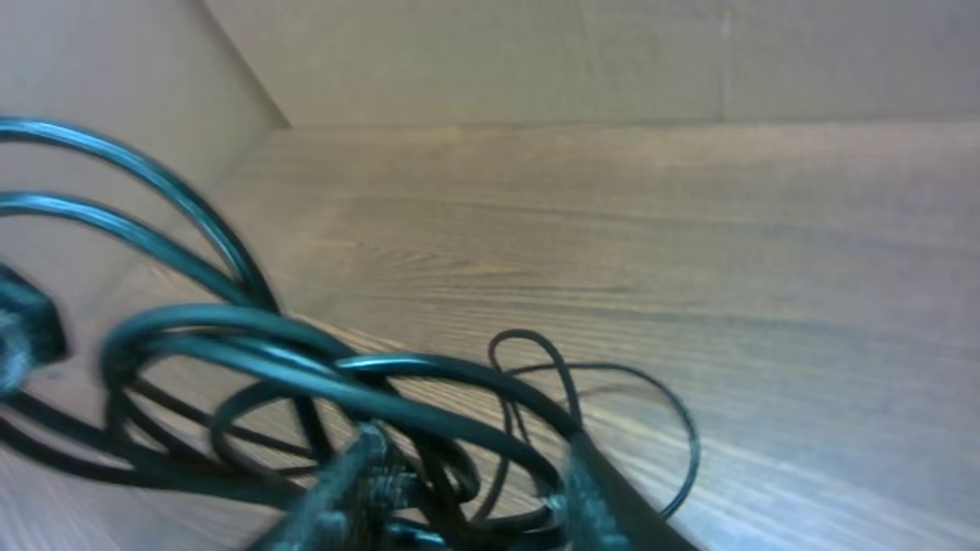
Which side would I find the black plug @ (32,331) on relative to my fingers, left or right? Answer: left
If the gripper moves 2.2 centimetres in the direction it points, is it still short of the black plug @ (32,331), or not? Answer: no
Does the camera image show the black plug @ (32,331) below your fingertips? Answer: no
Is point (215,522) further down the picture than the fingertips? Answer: yes
